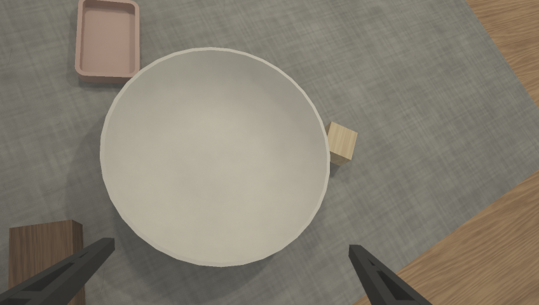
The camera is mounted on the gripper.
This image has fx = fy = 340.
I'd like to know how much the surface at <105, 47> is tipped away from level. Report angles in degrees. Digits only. 0
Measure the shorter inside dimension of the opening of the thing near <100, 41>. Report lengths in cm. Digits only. 4.5
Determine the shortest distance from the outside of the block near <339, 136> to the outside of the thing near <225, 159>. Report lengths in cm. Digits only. 1.3
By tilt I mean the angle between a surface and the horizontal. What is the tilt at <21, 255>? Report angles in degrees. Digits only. 0
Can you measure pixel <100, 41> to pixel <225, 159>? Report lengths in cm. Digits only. 15.9
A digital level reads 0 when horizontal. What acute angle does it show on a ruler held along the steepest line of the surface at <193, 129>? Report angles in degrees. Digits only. 0
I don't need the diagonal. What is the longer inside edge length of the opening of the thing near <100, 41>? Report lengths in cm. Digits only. 7.5
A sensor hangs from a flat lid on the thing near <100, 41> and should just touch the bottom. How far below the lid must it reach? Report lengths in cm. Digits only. 0.8
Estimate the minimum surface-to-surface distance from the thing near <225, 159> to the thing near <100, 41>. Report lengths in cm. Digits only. 2.6
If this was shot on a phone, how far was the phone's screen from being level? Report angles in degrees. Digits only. 24
